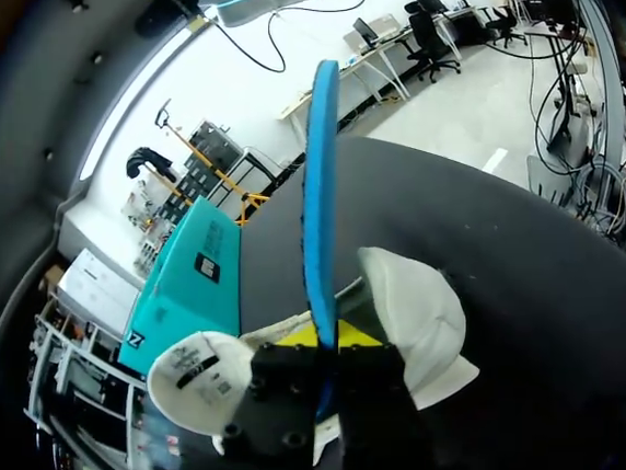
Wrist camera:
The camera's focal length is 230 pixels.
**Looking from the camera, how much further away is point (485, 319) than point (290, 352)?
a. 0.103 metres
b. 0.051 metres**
b

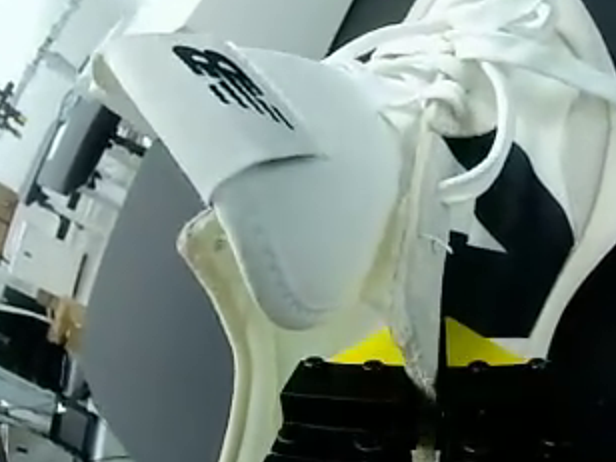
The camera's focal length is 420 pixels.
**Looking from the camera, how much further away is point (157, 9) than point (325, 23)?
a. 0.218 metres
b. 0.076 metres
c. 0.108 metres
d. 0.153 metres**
b

